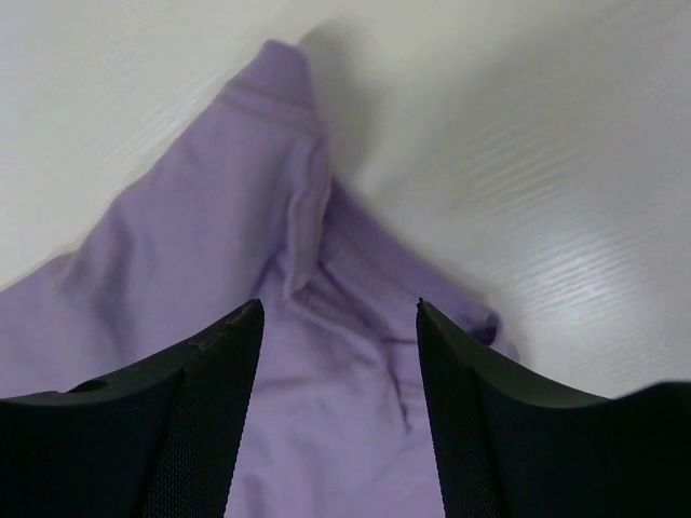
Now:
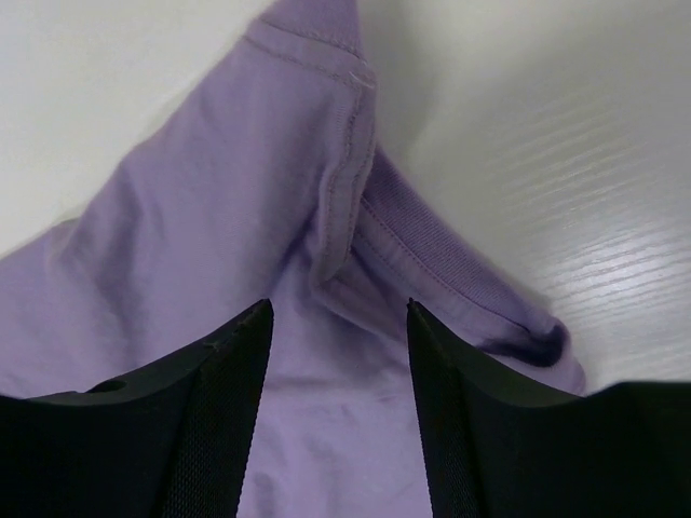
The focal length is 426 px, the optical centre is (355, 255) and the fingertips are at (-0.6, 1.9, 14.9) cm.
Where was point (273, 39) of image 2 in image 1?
[244, 98]
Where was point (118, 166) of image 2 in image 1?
[111, 205]
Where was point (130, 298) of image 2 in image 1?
[124, 319]
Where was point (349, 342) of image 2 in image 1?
[320, 343]
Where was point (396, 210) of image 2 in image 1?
[352, 226]
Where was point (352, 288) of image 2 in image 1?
[320, 295]
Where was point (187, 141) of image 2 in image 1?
[175, 181]
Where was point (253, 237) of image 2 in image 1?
[234, 258]
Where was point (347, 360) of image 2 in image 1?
[320, 359]
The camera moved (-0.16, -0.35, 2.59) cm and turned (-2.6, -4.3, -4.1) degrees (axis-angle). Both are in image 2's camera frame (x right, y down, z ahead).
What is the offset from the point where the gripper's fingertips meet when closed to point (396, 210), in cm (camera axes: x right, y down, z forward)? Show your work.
Match in image 1: (352, 226)
Lens distortion: small
Corrected for the turn = (352, 226) rotated by (2.6, 4.3, 4.1) degrees = (387, 207)
Parallax in x = 387 - 396 = -9 px, too small to triangulate
Estimated depth ~ 15.2 cm
Right of the camera = (x - centre x) * depth / focal length = (396 - 355) * 15.2 / 426 = 1.5 cm
Down from the camera = (y - centre y) * depth / focal length = (210 - 255) * 15.2 / 426 = -1.6 cm
From the fingertips = (right, down, depth) - fingertips = (1.5, -1.6, 15.2) - (-0.6, 1.9, 14.9) = (2.1, -3.5, 0.3) cm
Is that point where the fingertips would close? no
